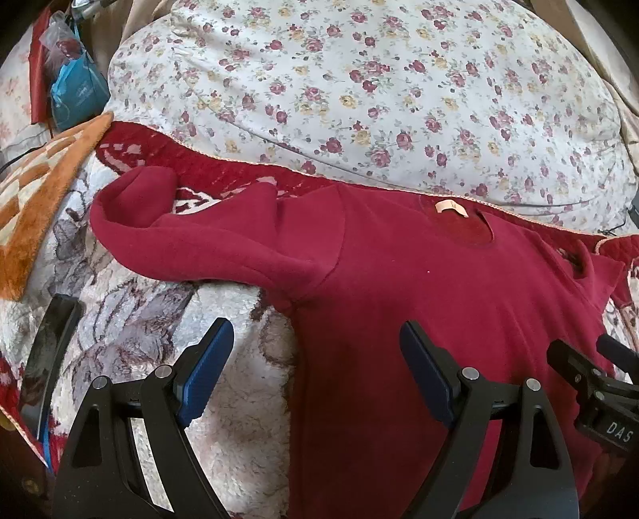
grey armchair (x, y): Grey armchair not visible
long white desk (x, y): No long white desk in view
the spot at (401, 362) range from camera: 0.129 meters
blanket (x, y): (132, 319)
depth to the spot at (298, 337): 0.137 meters
